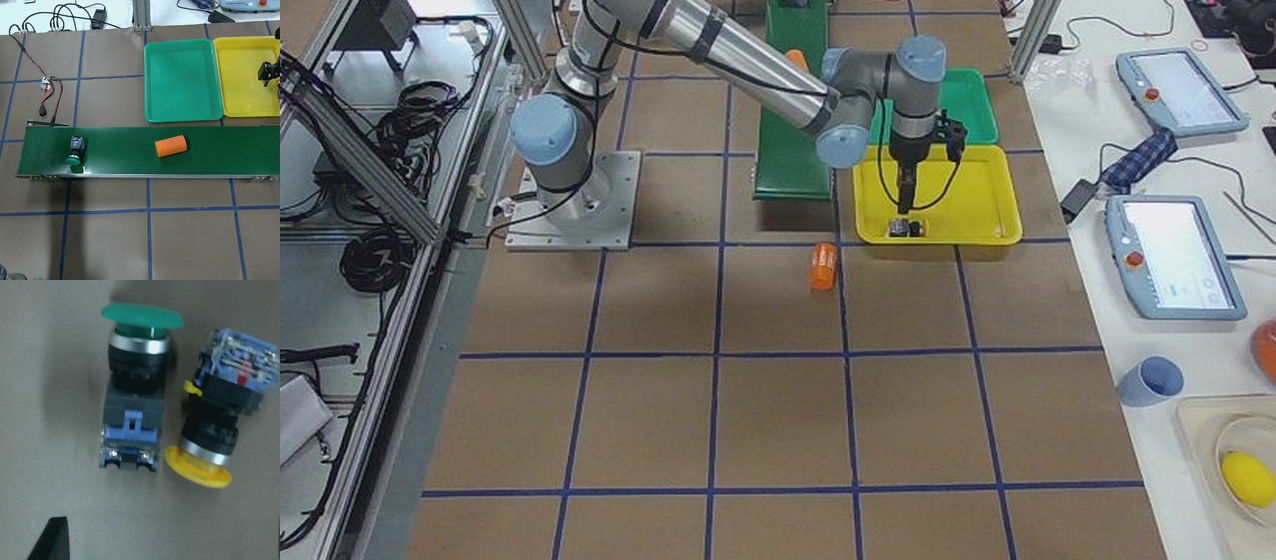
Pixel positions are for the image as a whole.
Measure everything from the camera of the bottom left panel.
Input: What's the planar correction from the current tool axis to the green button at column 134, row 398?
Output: Left by 0.7 inches / up by 2.2 inches
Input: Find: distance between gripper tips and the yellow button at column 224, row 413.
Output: Roughly 2.7 inches
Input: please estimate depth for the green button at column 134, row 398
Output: Roughly 7.1 inches
